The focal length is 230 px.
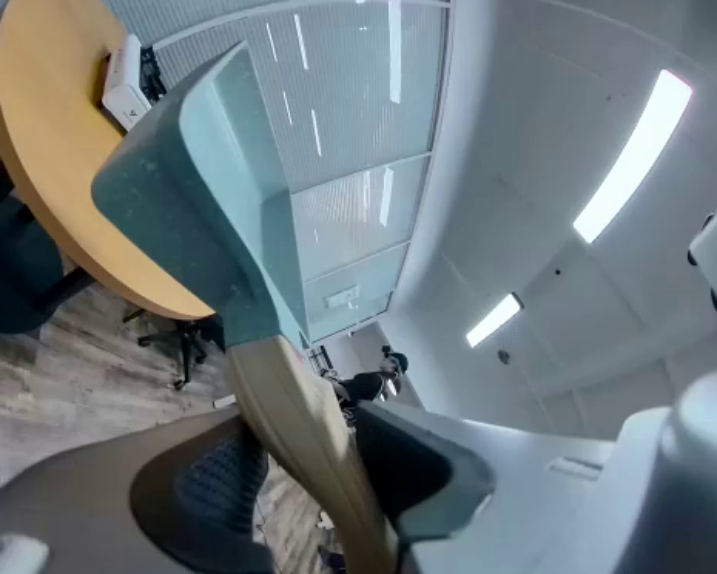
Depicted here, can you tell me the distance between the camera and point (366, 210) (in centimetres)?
198.6

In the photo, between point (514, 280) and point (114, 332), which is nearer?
point (114, 332)

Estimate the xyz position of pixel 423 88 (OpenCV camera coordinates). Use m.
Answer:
(0.478, -1.318, 1.304)

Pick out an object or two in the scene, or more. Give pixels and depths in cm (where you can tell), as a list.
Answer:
- handle (296,428): 6.9 cm
- pan (205,195)

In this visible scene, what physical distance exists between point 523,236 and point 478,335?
4.375ft

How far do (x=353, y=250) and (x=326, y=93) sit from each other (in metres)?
1.472

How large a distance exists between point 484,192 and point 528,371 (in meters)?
2.424

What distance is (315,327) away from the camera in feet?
11.184

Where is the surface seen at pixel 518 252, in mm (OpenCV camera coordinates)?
(1877, -407, 2520)

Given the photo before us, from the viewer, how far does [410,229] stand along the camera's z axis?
8.312ft

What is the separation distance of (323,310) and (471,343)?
6.939ft

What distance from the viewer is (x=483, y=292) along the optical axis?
3.147m

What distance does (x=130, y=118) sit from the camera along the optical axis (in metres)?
0.239

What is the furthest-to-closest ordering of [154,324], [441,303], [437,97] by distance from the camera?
[441,303], [437,97], [154,324]

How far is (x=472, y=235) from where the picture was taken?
2914 millimetres

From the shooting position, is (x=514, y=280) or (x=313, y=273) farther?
(x=514, y=280)

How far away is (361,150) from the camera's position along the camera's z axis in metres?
1.487

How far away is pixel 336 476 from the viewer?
6.6 cm
